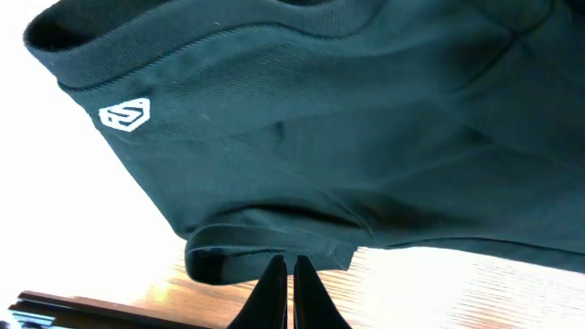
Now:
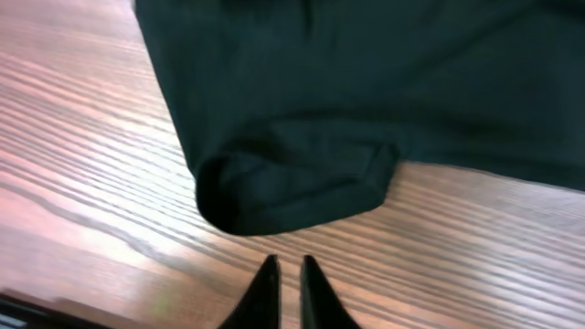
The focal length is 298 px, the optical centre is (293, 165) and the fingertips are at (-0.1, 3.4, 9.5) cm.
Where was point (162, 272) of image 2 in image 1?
[165, 285]
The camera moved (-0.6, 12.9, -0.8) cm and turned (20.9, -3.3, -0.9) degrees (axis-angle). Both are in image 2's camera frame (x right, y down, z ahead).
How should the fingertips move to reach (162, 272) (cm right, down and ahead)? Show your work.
Same point in image 1: (165, 285)
Lens distortion: small
With the camera's turn undone = (165, 285) rotated by (-20.9, 3.3, 0.9) degrees = (152, 432)
Disparity in y = 432 − 272 = 160 px
Pixels from centre = 432 − 165 = 267 px
Depth = (focal length × move down − pixels from centre × move ahead) ÷ disparity = (298 × 12.9 − 267 × (-0.8)) ÷ 160 = (3844.2 − (-213.6)) ÷ 160 = 4057.8 ÷ 160 = 25.4 cm
Right of the camera = (x − centre x) × depth ÷ focal length = (162 − 293) × 25.4 ÷ 298 = -11.2 cm
Down from the camera = (y − centre y) × depth ÷ focal length = (272 − 165) × 25.4 ÷ 298 = 9.1 cm
Offset = (right, down, depth) − fingertips = (-11.2, 9.1, 25.4) − (-0.1, 3.4, 9.5) = (-11.1, 5.7, 15.9) cm
Between the fingers? no
